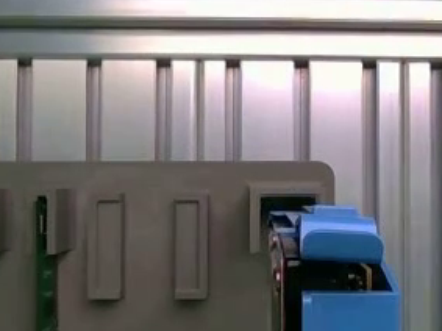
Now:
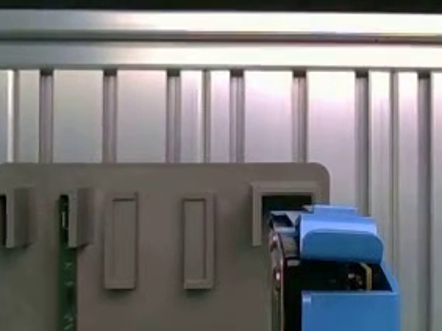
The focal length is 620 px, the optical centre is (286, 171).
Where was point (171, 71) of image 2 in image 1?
[160, 61]
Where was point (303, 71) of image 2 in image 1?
[306, 61]
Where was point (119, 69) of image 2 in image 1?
[104, 59]
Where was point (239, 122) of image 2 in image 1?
[236, 117]
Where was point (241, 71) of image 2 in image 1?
[237, 61]
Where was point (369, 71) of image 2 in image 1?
[377, 61]
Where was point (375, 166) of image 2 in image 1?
[384, 164]
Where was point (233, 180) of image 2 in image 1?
[229, 180]
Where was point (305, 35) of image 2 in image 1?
[307, 21]
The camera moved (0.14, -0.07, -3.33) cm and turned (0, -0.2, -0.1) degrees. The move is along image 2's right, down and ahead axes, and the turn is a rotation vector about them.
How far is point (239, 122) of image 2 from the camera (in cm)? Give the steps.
Match in image 1: (236, 117)
Lens distortion: small
With the camera's turn undone = (236, 117) rotated by (0, 0.2, 0.1) degrees = (238, 117)
Parallax in y = 117 − 122 = -5 px, too small to triangulate
Depth ≈ 39.0 cm
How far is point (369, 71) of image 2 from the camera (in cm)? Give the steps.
Match in image 1: (377, 61)
Lens distortion: small
With the camera's turn undone = (377, 61) rotated by (0, 0.2, 0.1) degrees = (379, 61)
Parallax in x = 379 − 369 = 10 px
Pixels from centre = 379 − 286 = 93 px
Depth = (focal length × move right − pixels from centre × move ahead) ÷ parallax = (620 × 0.14 − 93 × (-3.33)) ÷ 10 = (86.8 − (-309.69)) ÷ 10 = 396.49 ÷ 10 = 39.6 cm
